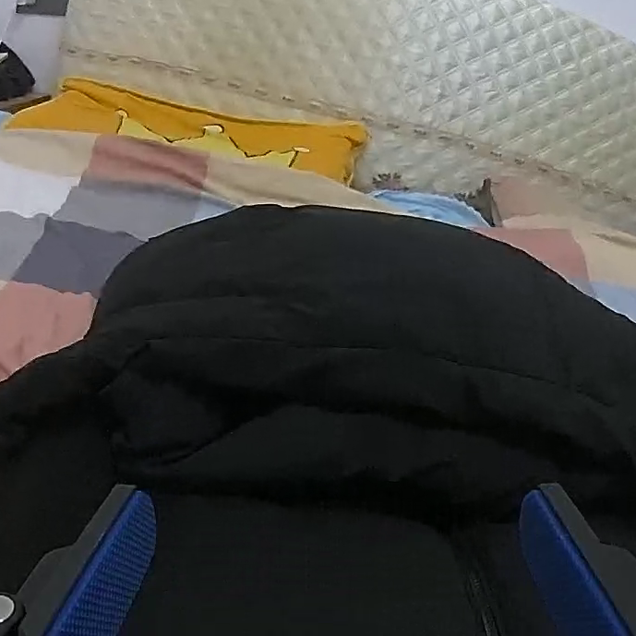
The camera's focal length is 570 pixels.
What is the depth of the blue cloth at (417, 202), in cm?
107.9
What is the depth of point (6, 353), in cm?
39.6
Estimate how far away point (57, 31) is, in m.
1.11
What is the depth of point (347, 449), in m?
0.29
